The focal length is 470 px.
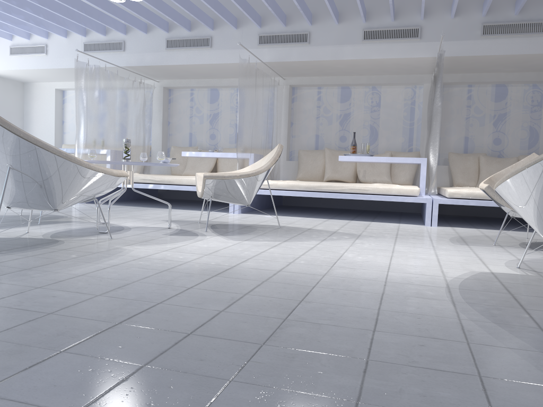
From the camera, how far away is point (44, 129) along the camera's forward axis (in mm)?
8668

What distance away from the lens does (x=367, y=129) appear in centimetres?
722

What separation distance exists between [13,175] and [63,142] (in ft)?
21.6

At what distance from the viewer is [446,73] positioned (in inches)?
263

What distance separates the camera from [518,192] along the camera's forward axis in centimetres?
229

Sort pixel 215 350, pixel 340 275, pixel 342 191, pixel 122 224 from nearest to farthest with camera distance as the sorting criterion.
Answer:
1. pixel 215 350
2. pixel 340 275
3. pixel 122 224
4. pixel 342 191

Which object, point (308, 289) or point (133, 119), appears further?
point (133, 119)

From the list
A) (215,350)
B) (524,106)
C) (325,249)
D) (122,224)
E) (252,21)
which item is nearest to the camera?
(215,350)

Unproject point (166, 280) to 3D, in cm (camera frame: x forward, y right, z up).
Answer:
(206, -46, -34)

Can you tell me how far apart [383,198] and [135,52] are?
14.2 ft

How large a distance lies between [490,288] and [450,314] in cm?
57

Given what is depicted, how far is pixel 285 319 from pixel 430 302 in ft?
2.16

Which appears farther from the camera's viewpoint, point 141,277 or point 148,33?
point 148,33

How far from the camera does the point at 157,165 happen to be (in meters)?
3.53

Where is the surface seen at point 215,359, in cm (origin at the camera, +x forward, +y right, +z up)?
(122, -15, -40)

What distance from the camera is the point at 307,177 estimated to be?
7144 mm

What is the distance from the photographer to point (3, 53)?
7.62 meters

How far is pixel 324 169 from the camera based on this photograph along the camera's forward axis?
23.3 ft

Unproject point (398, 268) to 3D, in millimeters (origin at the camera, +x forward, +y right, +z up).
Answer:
(2553, 690, -353)

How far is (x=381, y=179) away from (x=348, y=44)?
1925 millimetres

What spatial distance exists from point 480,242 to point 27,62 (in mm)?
7169

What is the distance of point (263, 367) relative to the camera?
3.86 feet
